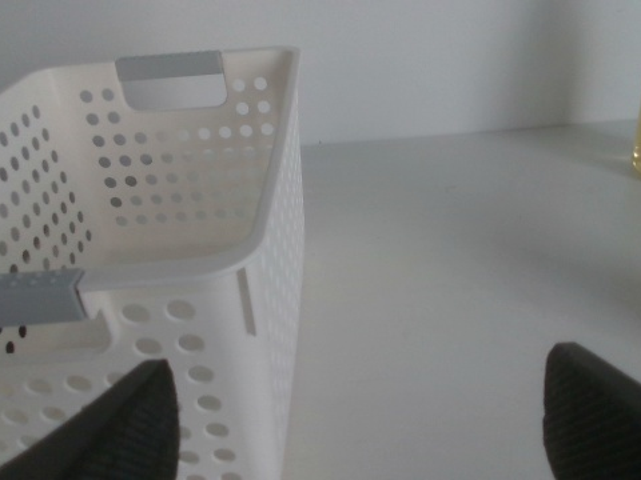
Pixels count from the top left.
depth separation the dustbin located at (187, 228) to the spot at pixel (302, 138): 16.0 centimeters
deeper object, the spot at pixel (464, 194) vs the spot at pixel (398, 84): the spot at pixel (398, 84)
distance between the dustbin located at (187, 228) and the spot at pixel (552, 164): 32.5 centimeters
camera depth of the spot at pixel (428, 419): 29.7 centimeters
the spot at pixel (552, 164) camera range: 54.0 centimeters
range to the spot at pixel (63, 66): 42.3 centimeters
the spot at pixel (80, 316) depth estimate: 21.0 centimeters
